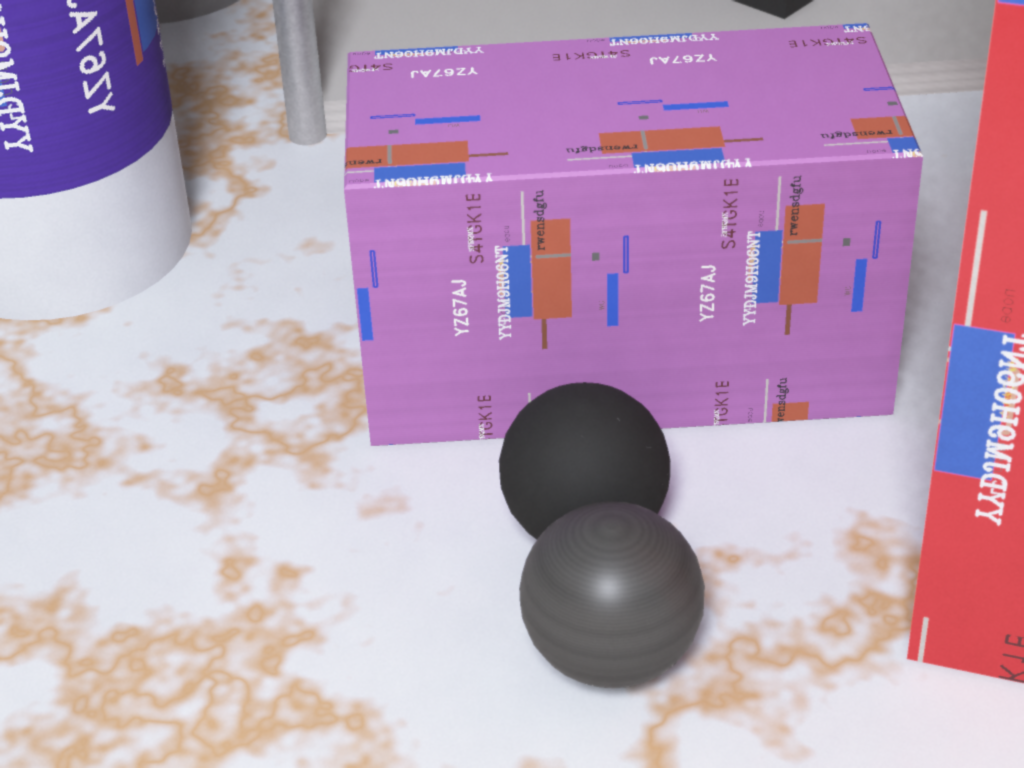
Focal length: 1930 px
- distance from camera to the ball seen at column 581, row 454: 43 cm
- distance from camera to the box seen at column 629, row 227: 45 cm
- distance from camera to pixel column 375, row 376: 47 cm
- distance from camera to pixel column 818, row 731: 41 cm
